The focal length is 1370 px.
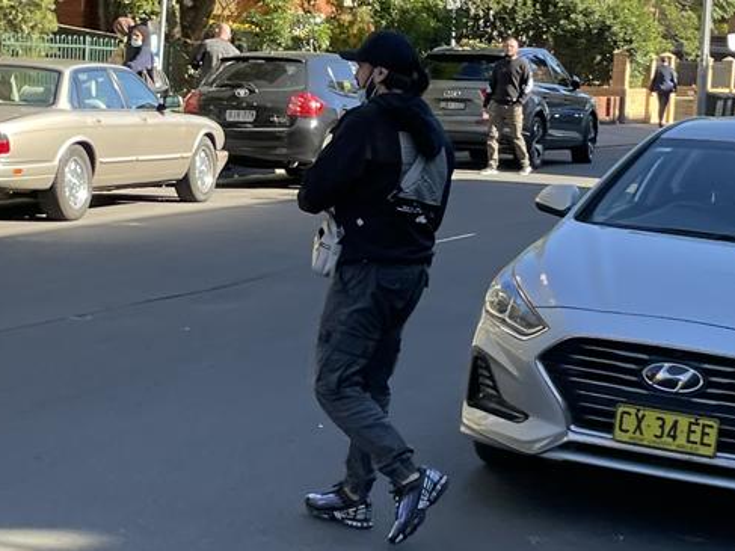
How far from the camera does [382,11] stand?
103 ft

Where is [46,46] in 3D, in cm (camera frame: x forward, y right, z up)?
(2045, -483, 344)

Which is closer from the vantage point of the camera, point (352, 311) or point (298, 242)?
point (352, 311)

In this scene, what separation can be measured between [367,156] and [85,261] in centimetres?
647

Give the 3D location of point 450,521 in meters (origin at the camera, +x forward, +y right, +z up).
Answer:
(5.18, 0.31, -0.93)

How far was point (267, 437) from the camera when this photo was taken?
618cm

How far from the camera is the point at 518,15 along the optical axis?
122 feet

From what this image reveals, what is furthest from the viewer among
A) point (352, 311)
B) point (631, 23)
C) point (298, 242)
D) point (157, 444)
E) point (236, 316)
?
point (631, 23)

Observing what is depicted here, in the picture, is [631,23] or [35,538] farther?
[631,23]

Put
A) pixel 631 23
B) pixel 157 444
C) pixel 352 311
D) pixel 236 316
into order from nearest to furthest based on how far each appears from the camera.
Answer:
pixel 352 311
pixel 157 444
pixel 236 316
pixel 631 23

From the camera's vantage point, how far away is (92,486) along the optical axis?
17.6ft

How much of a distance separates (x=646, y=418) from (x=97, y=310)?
4814 millimetres

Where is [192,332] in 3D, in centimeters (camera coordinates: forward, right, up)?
(832, -107, -35)

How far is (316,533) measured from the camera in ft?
16.3

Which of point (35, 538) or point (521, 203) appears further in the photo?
point (521, 203)

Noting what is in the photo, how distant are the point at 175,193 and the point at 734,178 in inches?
406

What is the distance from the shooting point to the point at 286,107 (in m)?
16.8

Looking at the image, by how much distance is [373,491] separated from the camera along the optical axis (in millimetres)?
5543

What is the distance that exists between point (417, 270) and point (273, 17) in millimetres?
22683

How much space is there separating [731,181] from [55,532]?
11.5ft

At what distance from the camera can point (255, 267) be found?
35.4ft

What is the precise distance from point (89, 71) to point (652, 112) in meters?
30.6

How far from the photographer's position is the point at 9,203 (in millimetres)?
14323
